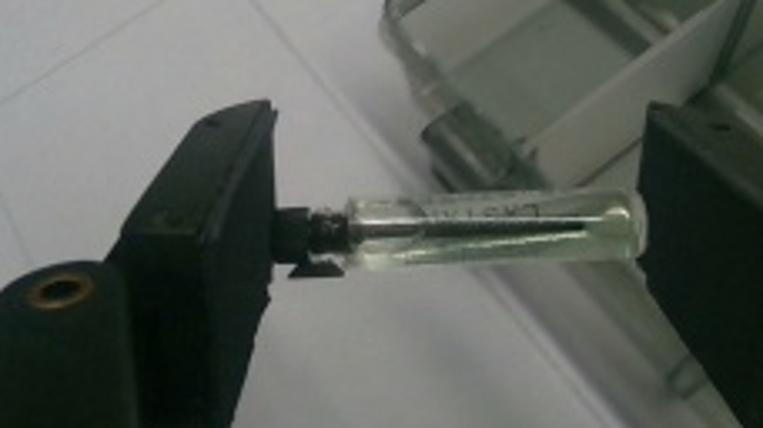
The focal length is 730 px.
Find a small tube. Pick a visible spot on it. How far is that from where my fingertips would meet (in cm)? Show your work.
Where the fingertips would meet: at (447, 165), depth ≈ 11.2 cm
Small tube: at (523, 225), depth ≈ 8.4 cm
Forward = object depth − fingertip depth = 8.4 − 11.2 = -2.8 cm
Right of the fingertips ≈ 0.7 cm
Down from the fingertips ≈ 0.5 cm
Straight-line distance = √(forward² + right² + down²) = √((-2.8)² + 0.7² + 0.5²) = 2.9 cm
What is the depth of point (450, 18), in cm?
18.6
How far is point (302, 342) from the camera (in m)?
0.17
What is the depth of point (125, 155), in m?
0.21
